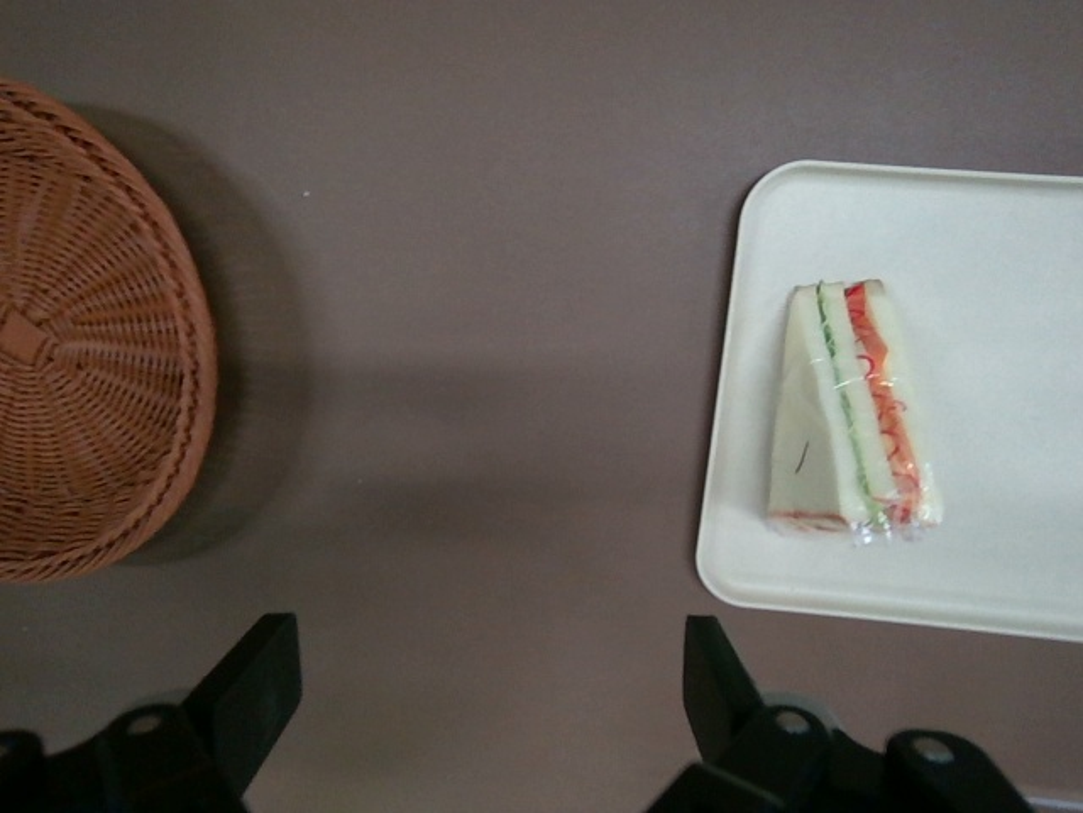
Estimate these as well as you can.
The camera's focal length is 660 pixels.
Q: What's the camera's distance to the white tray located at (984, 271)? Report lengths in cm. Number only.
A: 36.6
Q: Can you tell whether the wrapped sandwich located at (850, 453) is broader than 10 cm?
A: no
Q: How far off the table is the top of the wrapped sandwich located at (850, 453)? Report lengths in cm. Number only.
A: 10.8
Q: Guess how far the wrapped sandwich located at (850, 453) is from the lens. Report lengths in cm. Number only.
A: 30.9
